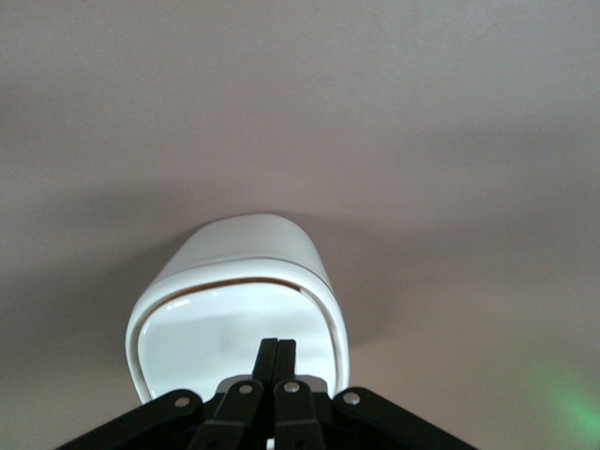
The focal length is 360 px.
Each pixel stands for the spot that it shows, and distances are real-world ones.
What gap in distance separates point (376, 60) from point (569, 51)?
0.164 metres

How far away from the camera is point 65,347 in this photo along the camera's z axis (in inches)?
13.49

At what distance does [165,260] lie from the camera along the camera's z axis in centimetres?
32.4

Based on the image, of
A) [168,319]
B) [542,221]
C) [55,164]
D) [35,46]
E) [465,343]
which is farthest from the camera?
[465,343]

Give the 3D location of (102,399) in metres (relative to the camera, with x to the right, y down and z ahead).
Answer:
(-0.205, 0.177, 0.364)

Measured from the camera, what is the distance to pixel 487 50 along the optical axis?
29.3 centimetres

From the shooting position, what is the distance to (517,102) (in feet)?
1.011

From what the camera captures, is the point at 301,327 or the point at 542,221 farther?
the point at 542,221

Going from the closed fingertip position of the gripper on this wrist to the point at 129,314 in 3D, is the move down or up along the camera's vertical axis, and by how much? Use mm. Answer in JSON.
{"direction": "down", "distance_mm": 30}

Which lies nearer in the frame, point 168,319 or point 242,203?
point 168,319

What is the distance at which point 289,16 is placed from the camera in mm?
275

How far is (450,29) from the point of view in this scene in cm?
28.6

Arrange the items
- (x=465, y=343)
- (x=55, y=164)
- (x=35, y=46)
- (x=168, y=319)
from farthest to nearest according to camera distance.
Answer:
(x=465, y=343), (x=55, y=164), (x=35, y=46), (x=168, y=319)

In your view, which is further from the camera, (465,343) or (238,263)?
(465,343)

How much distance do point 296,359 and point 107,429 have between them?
130 mm

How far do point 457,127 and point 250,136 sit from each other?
0.178 m

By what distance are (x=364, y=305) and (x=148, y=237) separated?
0.694ft

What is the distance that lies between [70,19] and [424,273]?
361mm

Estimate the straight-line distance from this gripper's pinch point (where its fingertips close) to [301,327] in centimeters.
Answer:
4.7

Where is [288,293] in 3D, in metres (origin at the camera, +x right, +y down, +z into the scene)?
(-0.008, 0.036, 0.193)

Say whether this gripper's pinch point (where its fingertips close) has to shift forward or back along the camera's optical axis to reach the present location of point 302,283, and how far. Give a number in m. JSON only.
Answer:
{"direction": "forward", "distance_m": 0.040}

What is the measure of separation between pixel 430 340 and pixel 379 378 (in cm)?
6.8

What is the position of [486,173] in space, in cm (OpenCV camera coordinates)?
(16.5, -4.7, 32.5)

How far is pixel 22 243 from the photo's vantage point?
0.309m

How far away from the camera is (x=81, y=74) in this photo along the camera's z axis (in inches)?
10.81

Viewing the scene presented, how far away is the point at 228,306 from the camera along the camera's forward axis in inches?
7.56

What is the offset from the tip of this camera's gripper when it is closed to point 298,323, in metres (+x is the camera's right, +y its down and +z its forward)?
(0.007, 0.001, 0.045)
